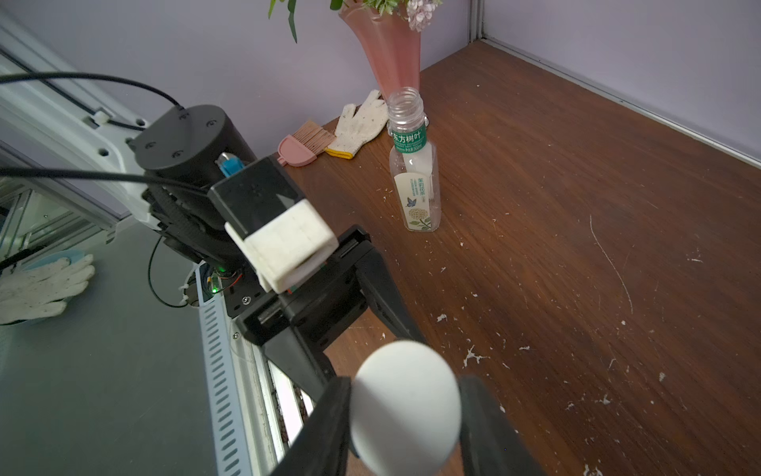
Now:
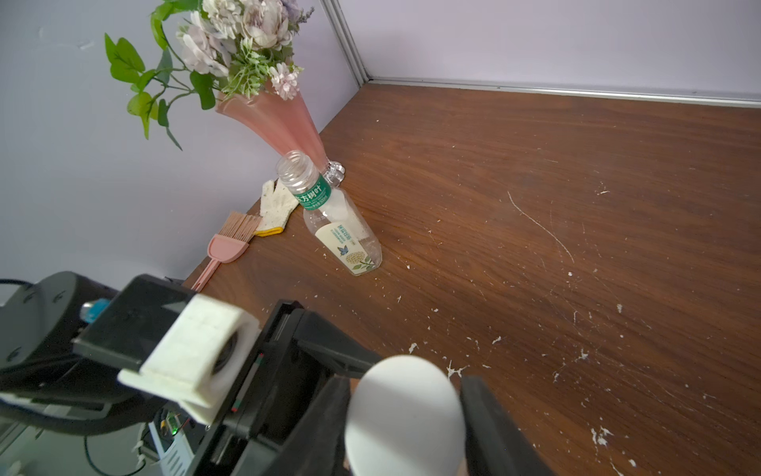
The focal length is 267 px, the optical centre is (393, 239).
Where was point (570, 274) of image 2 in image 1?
[623, 322]
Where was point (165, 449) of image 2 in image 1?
[205, 300]
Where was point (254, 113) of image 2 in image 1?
[373, 31]
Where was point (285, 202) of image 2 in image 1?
[361, 131]
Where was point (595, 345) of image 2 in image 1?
[620, 397]
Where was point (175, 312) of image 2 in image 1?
moved
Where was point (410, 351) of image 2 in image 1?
[437, 320]
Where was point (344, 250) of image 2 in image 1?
[412, 203]
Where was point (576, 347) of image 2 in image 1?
[601, 390]
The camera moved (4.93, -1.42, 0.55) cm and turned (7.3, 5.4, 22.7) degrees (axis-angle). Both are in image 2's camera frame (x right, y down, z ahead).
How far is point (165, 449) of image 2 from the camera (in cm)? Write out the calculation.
Same point in image 1: (205, 300)
Lens distortion: small, but non-square pixels can throw off triangulation
Estimated depth ≈ 39.1 cm
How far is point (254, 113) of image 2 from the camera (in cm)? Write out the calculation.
Same point in image 1: (373, 31)
Lens distortion: small, but non-square pixels can throw off triangulation
Estimated depth ≈ 40.4 cm
